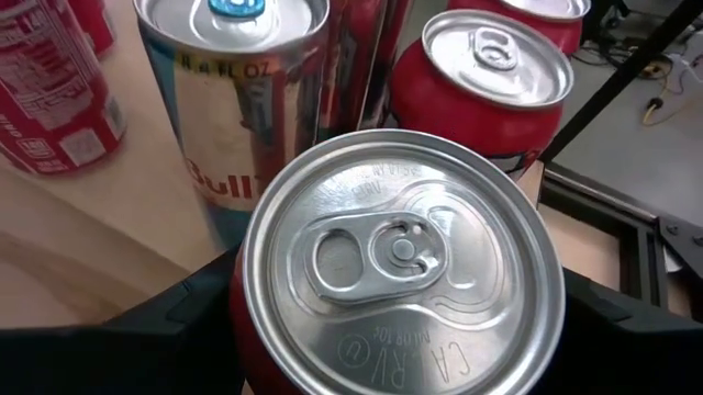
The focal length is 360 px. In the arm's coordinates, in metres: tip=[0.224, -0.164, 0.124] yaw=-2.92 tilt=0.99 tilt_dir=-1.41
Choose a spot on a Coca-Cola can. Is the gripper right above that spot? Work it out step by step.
Coca-Cola can: at (62, 121)
Going straight down, the gripper lands at: (382, 254)
Error right in the image ≈ -0.152 m
Error up in the image ≈ 0.085 m
Image right, in the arm's axes = (cos(yaw), sin(yaw)) = (cos(-2.92), sin(-2.92)) = (-0.976, -0.220)
Image up, in the arm's axes = (-sin(yaw), cos(yaw)) = (0.220, -0.976)
Move = error right × image right + error up × image up = -0.152 × (-0.976, -0.220) + 0.085 × (0.220, -0.976) = (0.167, -0.050) m
Target = tip + move = (0.224, -0.164) + (0.167, -0.050) = (0.391, -0.214) m
Distance to move = √(0.167² + (-0.050)²) = 0.174 m
Lined up (within 0.02 m)? 0.174 ≥ 0.02, so no
